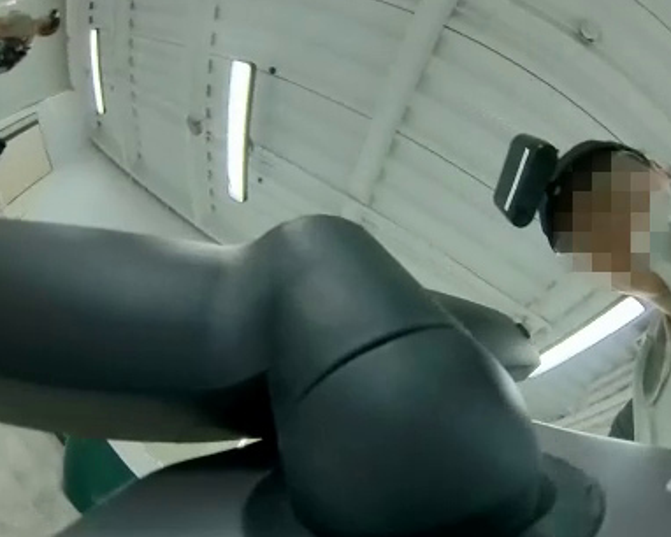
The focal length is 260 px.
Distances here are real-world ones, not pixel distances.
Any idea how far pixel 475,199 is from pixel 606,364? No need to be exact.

around 2.0 m

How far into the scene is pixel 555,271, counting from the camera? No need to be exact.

around 1.5 m

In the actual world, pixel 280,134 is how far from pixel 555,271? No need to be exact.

around 2.4 m

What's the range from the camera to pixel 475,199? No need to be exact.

around 1.6 m

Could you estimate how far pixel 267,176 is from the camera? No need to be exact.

around 2.5 m

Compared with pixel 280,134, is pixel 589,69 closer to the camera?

yep

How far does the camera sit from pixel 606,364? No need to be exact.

around 1.5 m

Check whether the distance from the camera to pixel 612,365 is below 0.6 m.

nope

